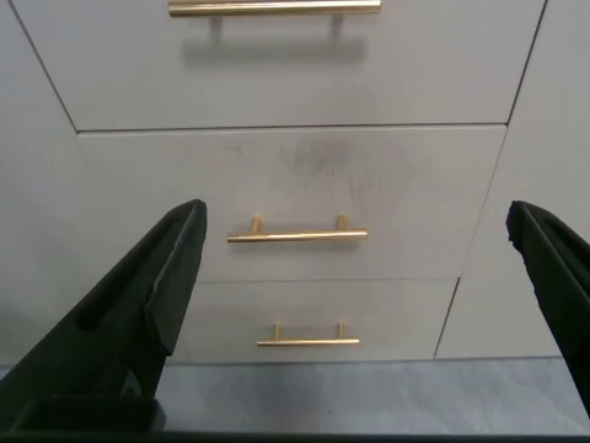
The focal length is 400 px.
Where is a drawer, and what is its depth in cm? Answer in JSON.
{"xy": [418, 63], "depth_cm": 33.7}
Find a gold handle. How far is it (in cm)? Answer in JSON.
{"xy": [338, 234], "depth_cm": 46.5}
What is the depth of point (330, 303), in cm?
59.6
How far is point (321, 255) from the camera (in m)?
0.514
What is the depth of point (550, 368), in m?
0.717
